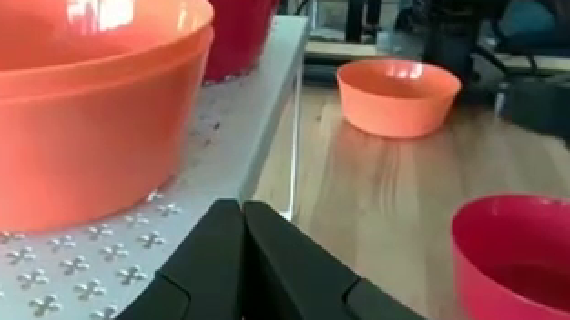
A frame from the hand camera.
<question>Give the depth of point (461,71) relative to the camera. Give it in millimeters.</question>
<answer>Maybe 692 millimeters.</answer>
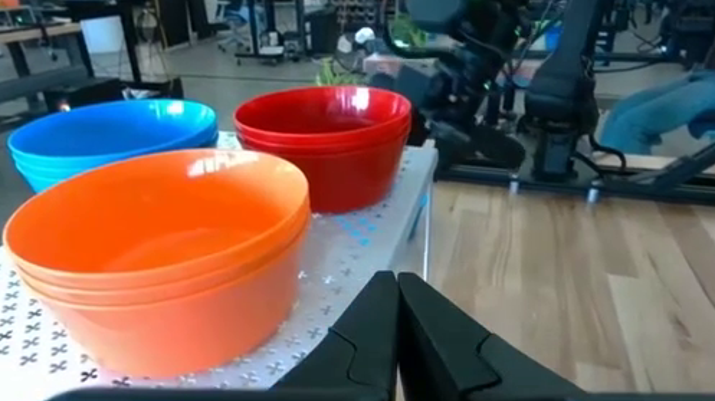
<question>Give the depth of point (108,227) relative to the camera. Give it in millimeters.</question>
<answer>Maybe 228 millimeters.</answer>
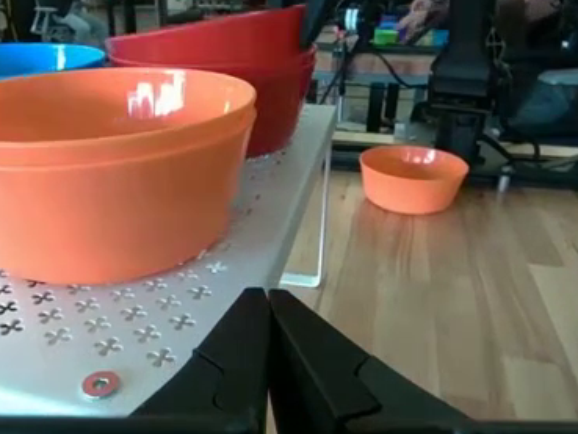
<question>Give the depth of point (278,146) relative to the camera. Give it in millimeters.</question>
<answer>Maybe 296 millimeters.</answer>
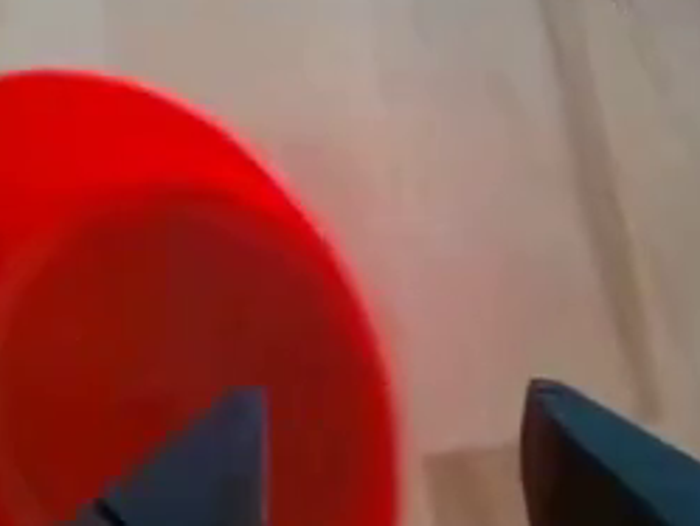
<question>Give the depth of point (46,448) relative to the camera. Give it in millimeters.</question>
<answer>Maybe 181 millimeters.</answer>
